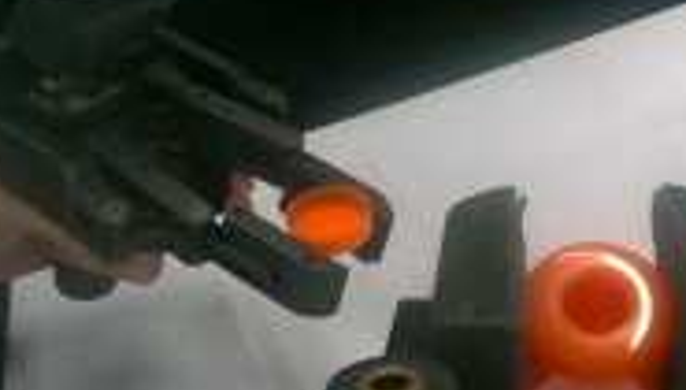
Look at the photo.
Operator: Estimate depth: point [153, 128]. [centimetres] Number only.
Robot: 28.7
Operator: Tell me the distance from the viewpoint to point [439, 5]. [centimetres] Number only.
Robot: 86.5
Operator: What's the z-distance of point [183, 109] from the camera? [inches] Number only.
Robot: 11.2
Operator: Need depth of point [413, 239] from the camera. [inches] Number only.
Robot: 15.7
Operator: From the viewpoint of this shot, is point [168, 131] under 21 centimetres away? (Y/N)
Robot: N
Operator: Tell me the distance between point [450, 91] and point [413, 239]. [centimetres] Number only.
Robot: 18.0
